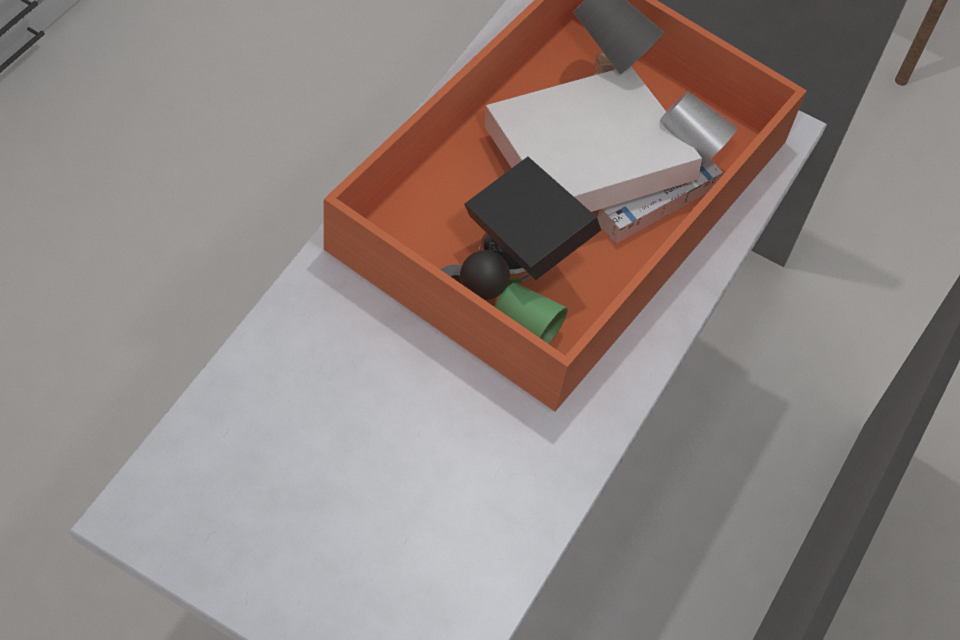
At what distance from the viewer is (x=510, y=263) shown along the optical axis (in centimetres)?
211.0

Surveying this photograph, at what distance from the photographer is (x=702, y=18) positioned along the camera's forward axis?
2.677 m

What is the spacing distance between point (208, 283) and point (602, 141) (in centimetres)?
103.4

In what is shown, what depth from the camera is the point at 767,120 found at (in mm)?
2291

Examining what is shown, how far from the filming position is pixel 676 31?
228.5cm

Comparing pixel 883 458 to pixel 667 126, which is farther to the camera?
pixel 667 126

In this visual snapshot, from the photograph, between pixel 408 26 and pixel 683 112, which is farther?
pixel 408 26

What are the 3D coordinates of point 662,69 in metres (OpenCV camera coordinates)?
(0.280, -0.385, 2.361)

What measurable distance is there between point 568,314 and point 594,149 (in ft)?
0.788

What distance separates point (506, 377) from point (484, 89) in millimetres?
469

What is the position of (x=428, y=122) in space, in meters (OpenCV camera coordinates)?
(-0.072, -0.278, 2.161)

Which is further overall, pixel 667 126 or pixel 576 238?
pixel 667 126

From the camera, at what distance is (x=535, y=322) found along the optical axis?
6.644ft

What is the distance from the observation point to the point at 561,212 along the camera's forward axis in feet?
6.670

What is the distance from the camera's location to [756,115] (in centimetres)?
229.9

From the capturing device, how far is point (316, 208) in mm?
3036

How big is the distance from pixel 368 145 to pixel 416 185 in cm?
94.4
